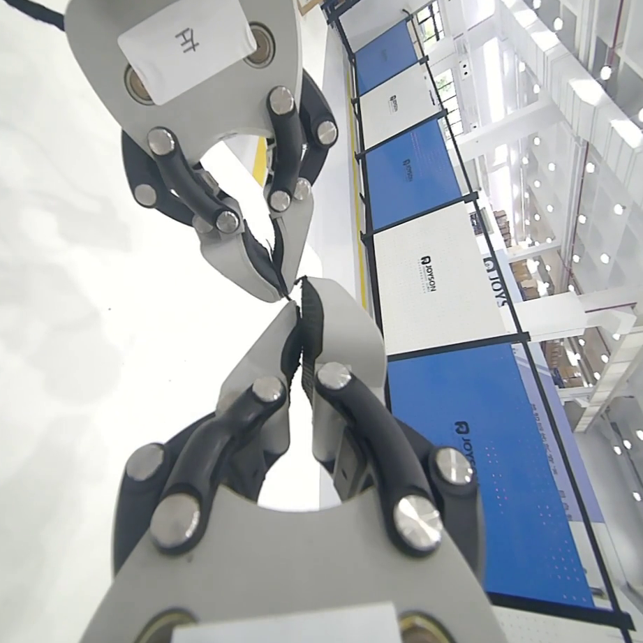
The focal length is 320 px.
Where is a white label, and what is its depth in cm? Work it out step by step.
Location: (201, 34)
Opposite edges: (136, 72), (242, 11)
Apparent size = √((242 - 136)² + (72 - 11)²) = 122 px
Real size ≈ 3.9 cm
Depth = focal length · real size / apparent size = 320 · 3.9 / 122 = 10.2 cm
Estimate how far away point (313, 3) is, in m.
1.305
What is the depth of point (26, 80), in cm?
26.5
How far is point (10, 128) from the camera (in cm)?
24.7
